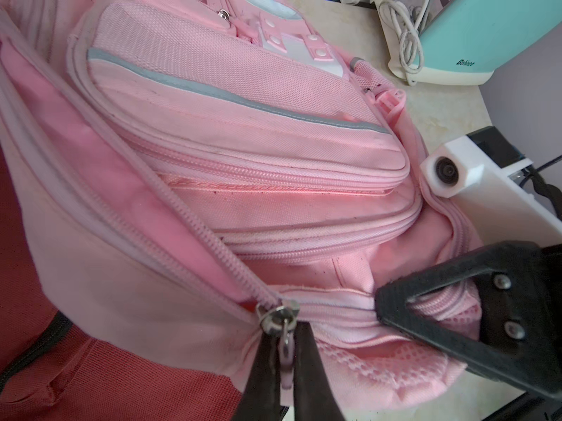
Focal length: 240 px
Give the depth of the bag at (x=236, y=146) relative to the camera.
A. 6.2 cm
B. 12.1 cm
B. 12.1 cm
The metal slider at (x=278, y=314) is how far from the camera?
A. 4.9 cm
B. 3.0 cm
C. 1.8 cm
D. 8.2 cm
D. 8.2 cm
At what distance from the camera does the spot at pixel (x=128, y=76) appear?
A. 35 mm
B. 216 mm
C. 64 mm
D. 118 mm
D. 118 mm
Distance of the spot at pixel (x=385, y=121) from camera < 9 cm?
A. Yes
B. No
B. No
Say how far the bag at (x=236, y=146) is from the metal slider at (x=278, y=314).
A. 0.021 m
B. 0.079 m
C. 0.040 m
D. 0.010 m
B. 0.079 m
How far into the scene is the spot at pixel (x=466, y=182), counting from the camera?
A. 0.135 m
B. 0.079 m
A. 0.135 m
